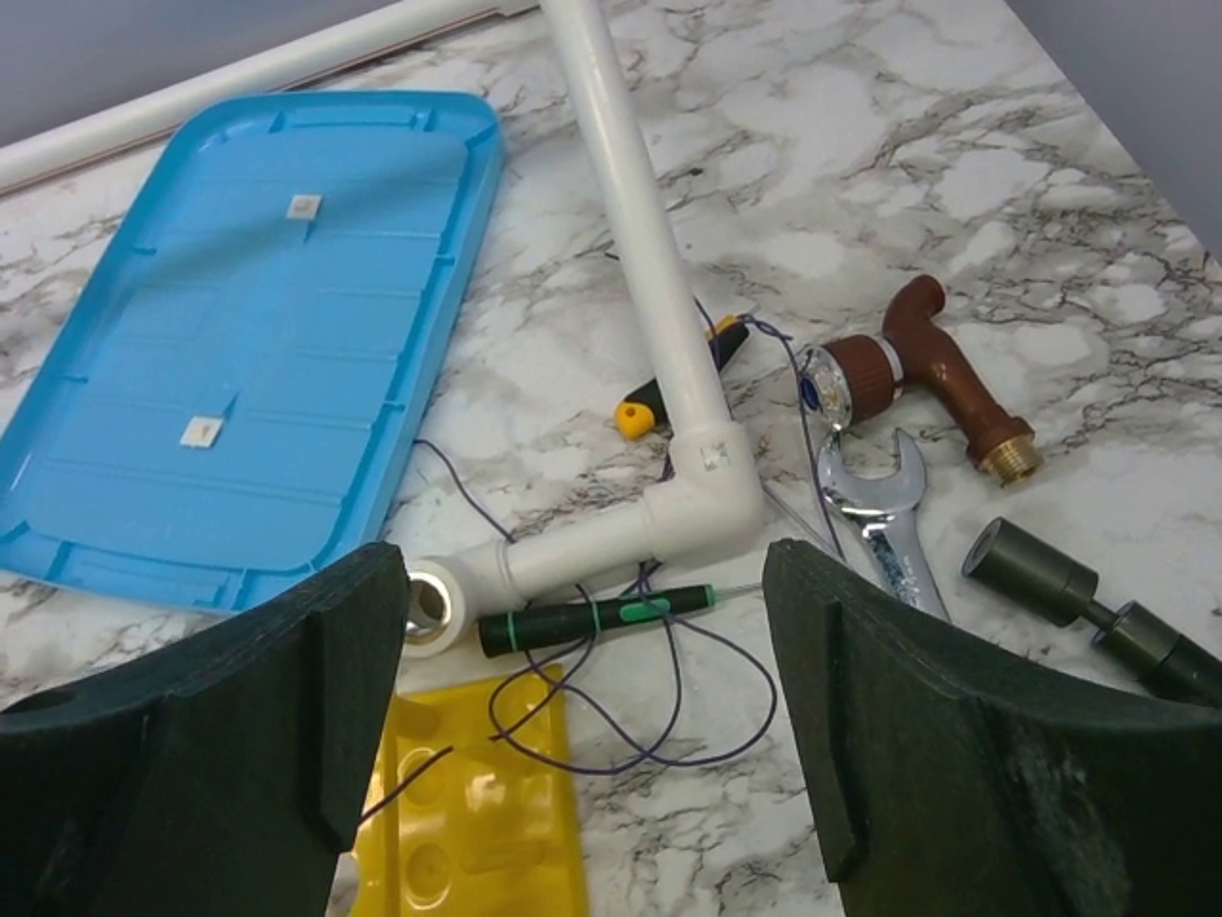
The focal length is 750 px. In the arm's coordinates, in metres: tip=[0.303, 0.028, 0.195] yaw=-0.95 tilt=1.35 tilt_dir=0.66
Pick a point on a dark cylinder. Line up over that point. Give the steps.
Dark cylinder: at (1012, 562)
Where the gripper would land: (689, 708)
Gap right in the image: about 0.129 m
Gap up in the image: about 0.043 m
Image right, in the arm's axes = (cos(yaw), sin(yaw)) = (cos(-0.95), sin(-0.95)) = (0.582, -0.813)
Image up, in the arm's axes = (-sin(yaw), cos(yaw)) = (0.813, 0.582)
Move = gap right * image right + gap up * image up = 0.129 * (0.582, -0.813) + 0.043 * (0.813, 0.582) = (0.110, -0.080) m
Goal = tip + move = (0.303, 0.028) + (0.110, -0.080) = (0.413, -0.052) m
Distance to move = sqrt(0.110^2 + (-0.080)^2) = 0.136 m
Lined up before moving (within 0.02 m)? 0.136 >= 0.02, so no
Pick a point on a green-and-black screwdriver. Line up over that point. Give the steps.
Green-and-black screwdriver: at (548, 625)
Where the gripper would land: (689, 708)
Gap right in the image: about -0.053 m
Gap up in the image: about 0.031 m
Image right, in the arm's axes = (cos(yaw), sin(yaw)) = (cos(-0.95), sin(-0.95)) = (0.582, -0.813)
Image up, in the arm's axes = (-sin(yaw), cos(yaw)) = (0.813, 0.582)
Move = gap right * image right + gap up * image up = -0.053 * (0.582, -0.813) + 0.031 * (0.813, 0.582) = (-0.006, 0.061) m
Goal = tip + move = (0.303, 0.028) + (-0.006, 0.061) = (0.297, 0.089) m
Distance to move = sqrt((-0.006)^2 + 0.061^2) = 0.061 m
Lined up before moving (within 0.02 m)? 0.061 >= 0.02, so no
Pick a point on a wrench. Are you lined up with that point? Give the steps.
Wrench: at (881, 505)
Where the gripper would land: (689, 708)
Gap right in the image: about 0.087 m
Gap up in the image: about 0.078 m
Image right, in the arm's axes = (cos(yaw), sin(yaw)) = (cos(-0.95), sin(-0.95)) = (0.582, -0.813)
Image up, in the arm's axes = (-sin(yaw), cos(yaw)) = (0.813, 0.582)
Move = gap right * image right + gap up * image up = 0.087 * (0.582, -0.813) + 0.078 * (0.813, 0.582) = (0.114, -0.025) m
Goal = tip + move = (0.303, 0.028) + (0.114, -0.025) = (0.417, 0.003) m
Distance to move = sqrt(0.114^2 + (-0.025)^2) = 0.117 m
Lined up (within 0.02 m)? 0.117 >= 0.02, so no
